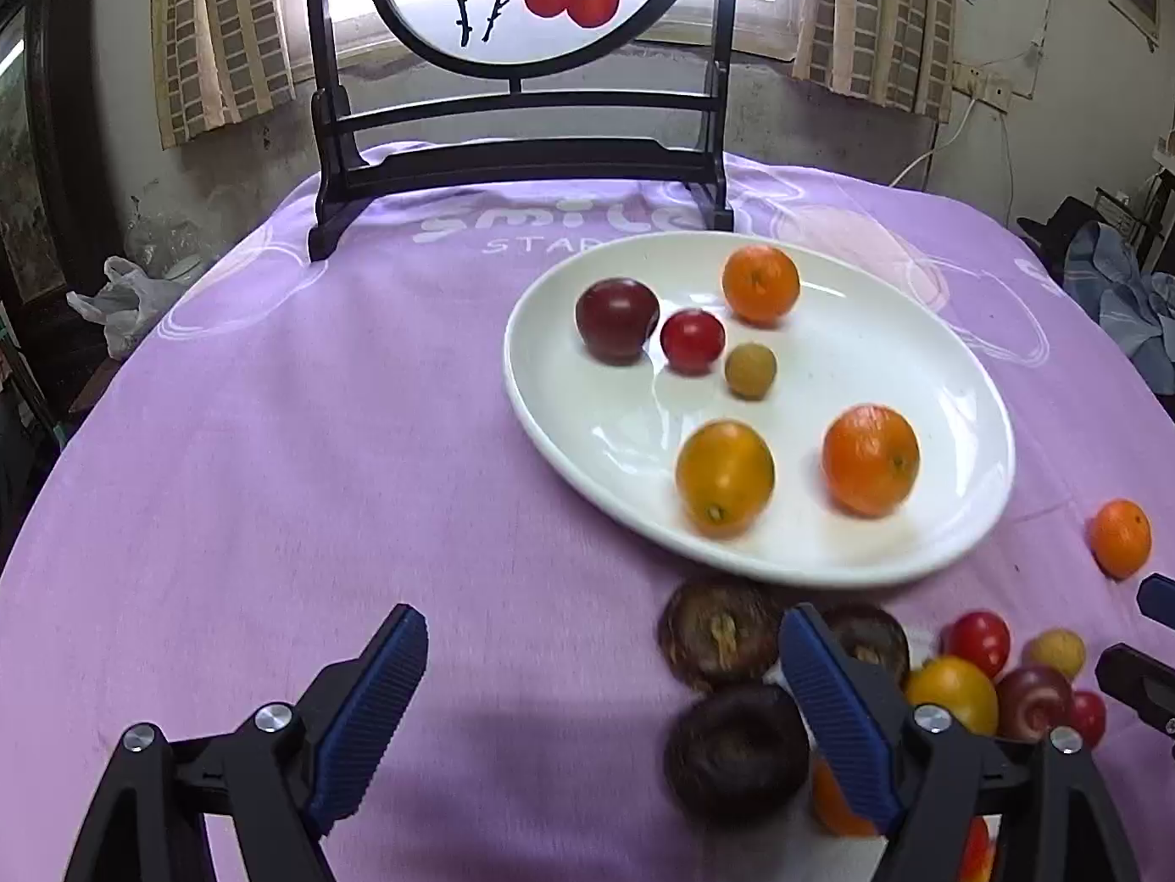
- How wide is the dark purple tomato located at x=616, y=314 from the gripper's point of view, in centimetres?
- Somewhere near 3.8 cm.
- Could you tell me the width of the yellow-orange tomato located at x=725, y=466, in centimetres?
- Something like 3.5 cm.
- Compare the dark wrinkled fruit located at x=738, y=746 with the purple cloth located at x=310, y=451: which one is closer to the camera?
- The dark wrinkled fruit is closer.
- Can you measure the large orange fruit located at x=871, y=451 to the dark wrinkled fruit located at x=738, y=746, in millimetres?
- 121 mm or so.
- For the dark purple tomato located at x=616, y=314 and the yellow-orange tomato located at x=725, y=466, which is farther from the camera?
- The dark purple tomato is deeper.
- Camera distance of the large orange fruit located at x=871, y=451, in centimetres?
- Roughly 18.3 cm from the viewpoint.
